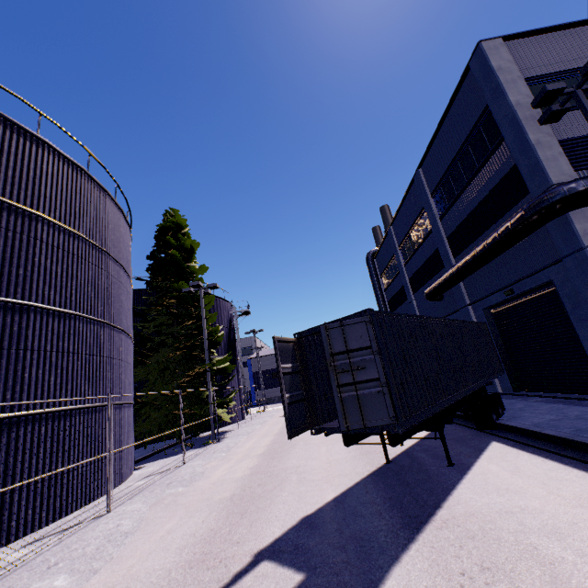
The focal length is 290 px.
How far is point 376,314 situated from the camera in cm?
642

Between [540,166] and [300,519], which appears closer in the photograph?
[300,519]

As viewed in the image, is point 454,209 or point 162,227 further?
point 162,227

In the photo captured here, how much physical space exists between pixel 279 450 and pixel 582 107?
1636cm

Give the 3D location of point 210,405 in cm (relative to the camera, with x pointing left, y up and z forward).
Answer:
(520, -698, 1838)

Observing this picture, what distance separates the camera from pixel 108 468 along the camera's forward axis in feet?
27.6

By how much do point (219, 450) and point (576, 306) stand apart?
1647 cm

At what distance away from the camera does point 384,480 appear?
7.06m

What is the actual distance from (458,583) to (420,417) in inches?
118

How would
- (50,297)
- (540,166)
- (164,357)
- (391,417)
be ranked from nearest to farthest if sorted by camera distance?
(391,417), (50,297), (540,166), (164,357)

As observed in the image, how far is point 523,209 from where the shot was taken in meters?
10.7

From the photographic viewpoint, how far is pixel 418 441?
32.8 ft

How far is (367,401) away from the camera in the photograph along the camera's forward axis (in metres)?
5.76

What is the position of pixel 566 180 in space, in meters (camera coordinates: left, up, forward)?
(-9.87, 4.11, 10.66)

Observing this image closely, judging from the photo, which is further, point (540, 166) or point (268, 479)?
point (540, 166)

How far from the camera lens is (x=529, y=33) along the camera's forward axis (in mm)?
12820

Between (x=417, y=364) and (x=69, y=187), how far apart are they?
529 inches

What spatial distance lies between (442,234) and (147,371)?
71.7 ft

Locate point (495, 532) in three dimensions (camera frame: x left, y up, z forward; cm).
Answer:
(-296, -350, 432)

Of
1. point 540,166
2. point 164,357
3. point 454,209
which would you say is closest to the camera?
point 540,166

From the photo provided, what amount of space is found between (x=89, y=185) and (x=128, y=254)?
3936 millimetres

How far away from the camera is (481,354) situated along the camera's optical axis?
38.5ft

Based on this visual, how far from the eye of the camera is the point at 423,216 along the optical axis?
21719 millimetres
